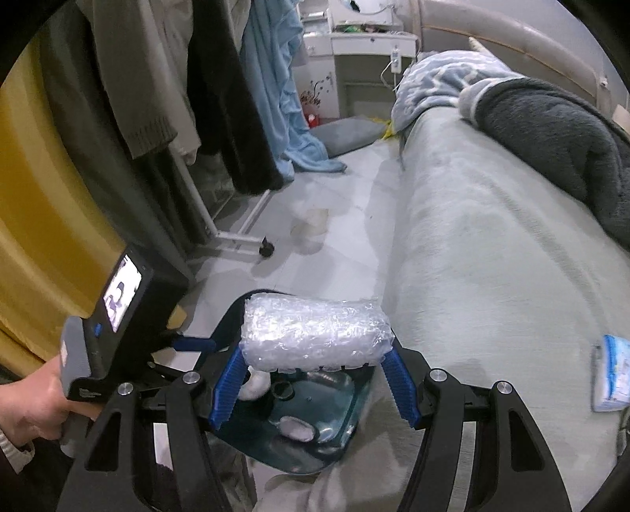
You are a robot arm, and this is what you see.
i need the depth for the pale grey bed at pixel column 492, row 276
15.0 cm

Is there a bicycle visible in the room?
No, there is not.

Can you tell how far the spot at column 438, row 171 is from the camera?
28.4 cm

What is the distance between the camera and the spot at column 452, row 309?
15.5 cm

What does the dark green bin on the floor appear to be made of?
Plastic

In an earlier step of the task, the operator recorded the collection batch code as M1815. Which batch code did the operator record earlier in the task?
M1815

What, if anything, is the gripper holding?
The gripper is holding a roll-shaped bundle of clear bubble wrap between its blue fingertips.

